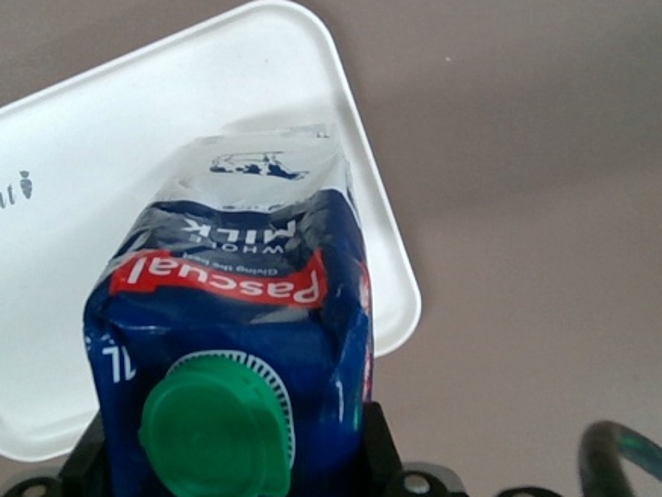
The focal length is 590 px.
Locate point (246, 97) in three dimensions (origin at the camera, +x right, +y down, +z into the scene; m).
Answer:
(-0.046, -0.082, 0.313)

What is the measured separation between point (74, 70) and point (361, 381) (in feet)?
0.849

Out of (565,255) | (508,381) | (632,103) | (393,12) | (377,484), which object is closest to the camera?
(377,484)

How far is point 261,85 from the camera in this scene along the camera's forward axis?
0.311m

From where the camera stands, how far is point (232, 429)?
12.3 centimetres

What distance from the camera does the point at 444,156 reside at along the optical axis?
34.0 centimetres

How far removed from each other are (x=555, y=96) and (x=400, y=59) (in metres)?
0.089

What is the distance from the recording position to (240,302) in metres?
0.137

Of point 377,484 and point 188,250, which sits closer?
point 377,484

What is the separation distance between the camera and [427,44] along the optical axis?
0.315 m

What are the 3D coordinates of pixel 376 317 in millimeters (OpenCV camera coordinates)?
(27, 42, 370)

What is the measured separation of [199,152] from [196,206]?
4.10 inches

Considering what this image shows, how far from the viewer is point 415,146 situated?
0.336m

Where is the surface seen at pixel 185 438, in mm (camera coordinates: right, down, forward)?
(-31, 40, 124)

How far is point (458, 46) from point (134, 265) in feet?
0.781

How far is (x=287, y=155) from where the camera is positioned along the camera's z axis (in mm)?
258

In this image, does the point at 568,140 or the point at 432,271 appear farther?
the point at 432,271

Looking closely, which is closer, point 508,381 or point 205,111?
point 205,111

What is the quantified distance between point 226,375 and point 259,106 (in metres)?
0.220

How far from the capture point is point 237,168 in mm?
239

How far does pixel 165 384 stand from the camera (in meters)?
0.121

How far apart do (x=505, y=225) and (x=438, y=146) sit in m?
0.065

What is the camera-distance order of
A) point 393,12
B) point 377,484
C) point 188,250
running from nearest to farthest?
point 377,484 → point 188,250 → point 393,12
